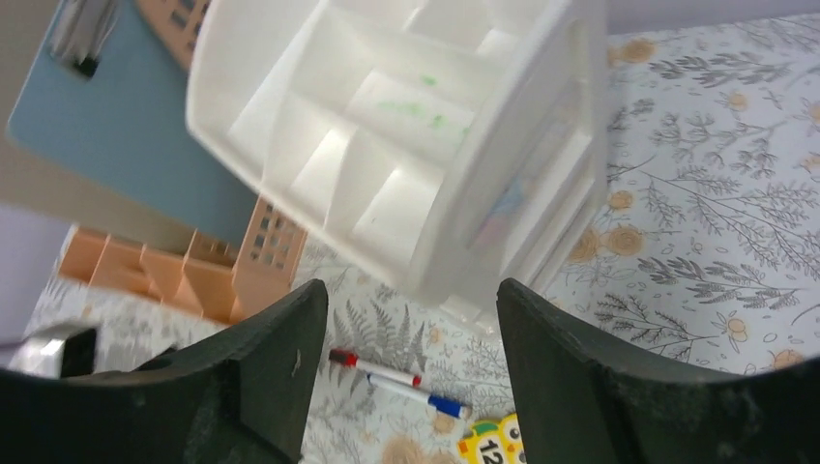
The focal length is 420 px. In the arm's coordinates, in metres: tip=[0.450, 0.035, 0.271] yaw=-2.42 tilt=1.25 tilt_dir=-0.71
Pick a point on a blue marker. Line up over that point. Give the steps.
Blue marker: at (448, 406)
Spot straight below the gripper: (530, 349)
Gap right in the image ≈ -0.076 m
Gap up in the image ≈ -0.049 m
Image right, in the arm's axes = (cos(yaw), sin(yaw)) = (cos(-2.42), sin(-2.42)) = (-0.751, -0.661)
Image up, in the arm's axes = (-sin(yaw), cos(yaw)) = (0.661, -0.751)
Move = gap right * image right + gap up * image up = -0.076 * (-0.751, -0.661) + (-0.049) * (0.661, -0.751) = (0.025, 0.087) m
New position = tip + move = (0.450, 0.035) + (0.025, 0.087) = (0.475, 0.122) m
Length of the move = sqrt(0.025^2 + 0.087^2) = 0.091 m
Already lined up (within 0.02 m)? 0.091 >= 0.02, so no
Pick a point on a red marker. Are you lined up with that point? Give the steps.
Red marker: at (342, 357)
Spot straight below the gripper: (530, 349)
Gap right in the image ≈ -0.191 m
Gap up in the image ≈ -0.001 m
Image right, in the arm's axes = (cos(yaw), sin(yaw)) = (cos(-2.42), sin(-2.42)) = (-0.751, -0.661)
Image up, in the arm's axes = (-sin(yaw), cos(yaw)) = (0.661, -0.751)
Move = gap right * image right + gap up * image up = -0.191 * (-0.751, -0.661) + (-0.001) * (0.661, -0.751) = (0.143, 0.127) m
New position = tip + move = (0.450, 0.035) + (0.143, 0.127) = (0.593, 0.162) m
Length of the move = sqrt(0.143^2 + 0.127^2) = 0.191 m
Lined up (within 0.02 m)? 0.191 >= 0.02, so no
